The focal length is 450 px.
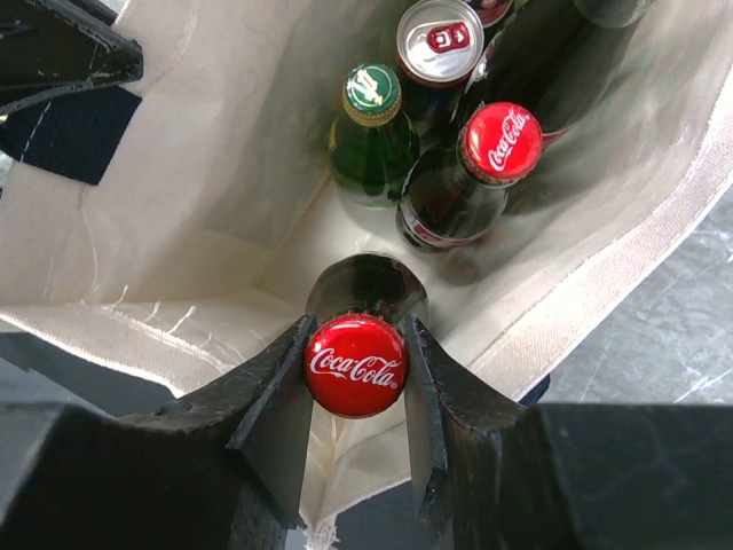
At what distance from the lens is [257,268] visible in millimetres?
365

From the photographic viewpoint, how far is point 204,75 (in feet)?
0.602

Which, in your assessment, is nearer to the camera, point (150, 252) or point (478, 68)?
point (150, 252)

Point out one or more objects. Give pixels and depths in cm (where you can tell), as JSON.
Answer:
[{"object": "Coca-Cola bottle", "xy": [355, 367]}, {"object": "can", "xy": [440, 40], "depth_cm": 26.3}, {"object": "bag", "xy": [206, 138], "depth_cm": 20.3}]

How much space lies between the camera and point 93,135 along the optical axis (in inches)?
6.09

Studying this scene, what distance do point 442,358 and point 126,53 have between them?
0.142m

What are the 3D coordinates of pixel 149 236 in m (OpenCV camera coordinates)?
(-0.098, -0.016, 0.194)

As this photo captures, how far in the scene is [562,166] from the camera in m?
0.287

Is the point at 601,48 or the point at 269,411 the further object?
the point at 601,48

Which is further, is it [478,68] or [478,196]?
[478,68]

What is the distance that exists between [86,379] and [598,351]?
456mm

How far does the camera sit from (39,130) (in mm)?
145

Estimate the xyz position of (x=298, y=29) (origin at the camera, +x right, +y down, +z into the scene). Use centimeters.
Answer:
(-4.0, -12.7, 23.4)

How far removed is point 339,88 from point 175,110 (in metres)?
0.160

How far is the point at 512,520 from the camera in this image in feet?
0.094

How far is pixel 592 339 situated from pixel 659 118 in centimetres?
24.4

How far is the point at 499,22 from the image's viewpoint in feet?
0.976

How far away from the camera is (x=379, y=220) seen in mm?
395
